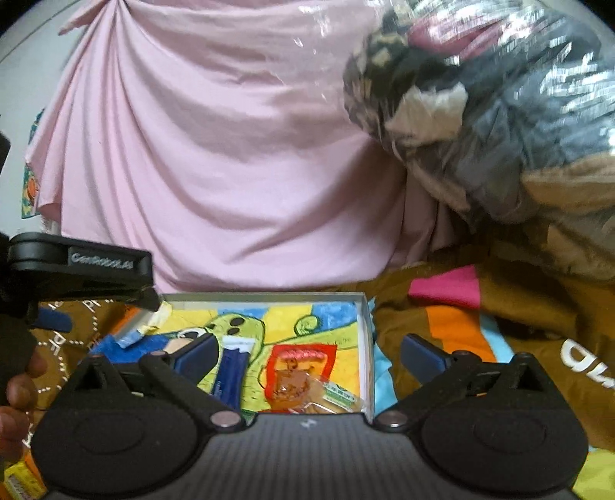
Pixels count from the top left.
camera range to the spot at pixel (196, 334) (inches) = 15.5
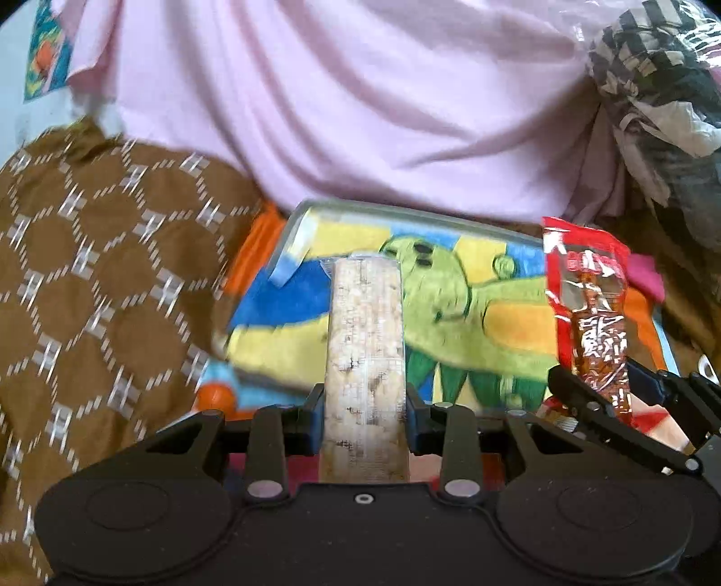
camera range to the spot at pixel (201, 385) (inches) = 10.0
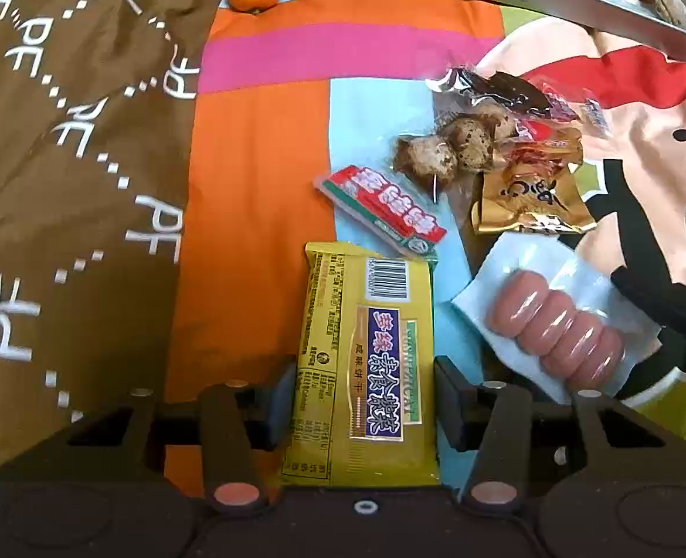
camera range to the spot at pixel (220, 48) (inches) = 8.8
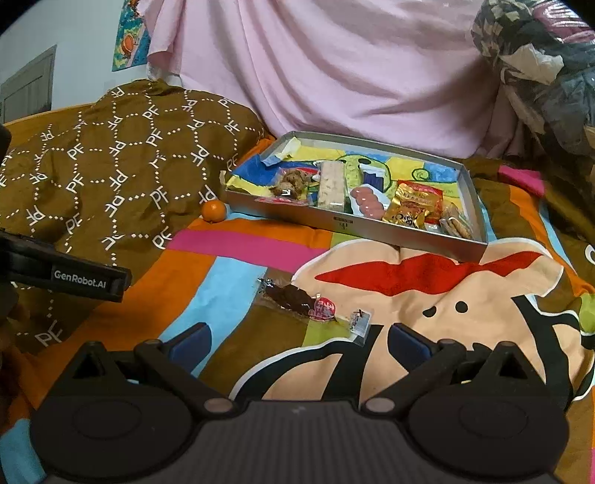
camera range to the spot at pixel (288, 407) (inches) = 2.2
